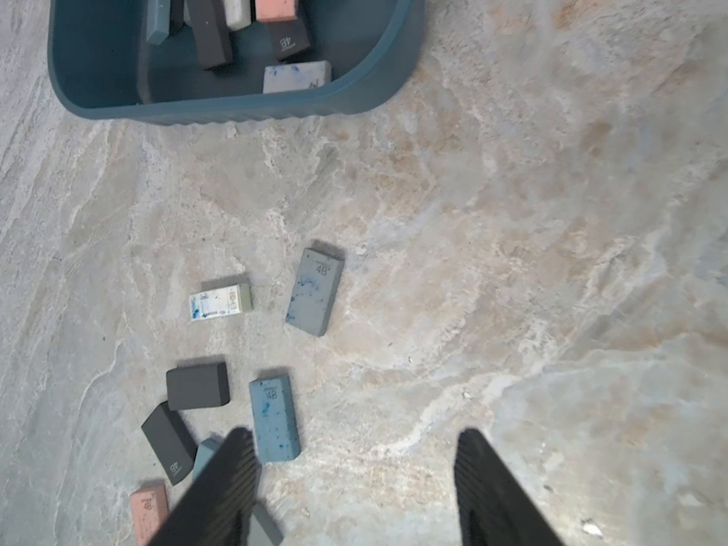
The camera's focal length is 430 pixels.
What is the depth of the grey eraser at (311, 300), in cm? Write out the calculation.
Real size ≈ 4.4 cm
Opposite edges: (304, 330), (324, 254)
Size in pixels = √((324 − 304)² + (330 − 254)²) = 79 px
Depth = focal length × real size ÷ size in pixels = 430 × 4.4 ÷ 79 = 23.9 cm
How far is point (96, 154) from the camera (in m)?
0.347
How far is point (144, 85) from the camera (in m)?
0.322
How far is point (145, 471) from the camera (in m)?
0.303
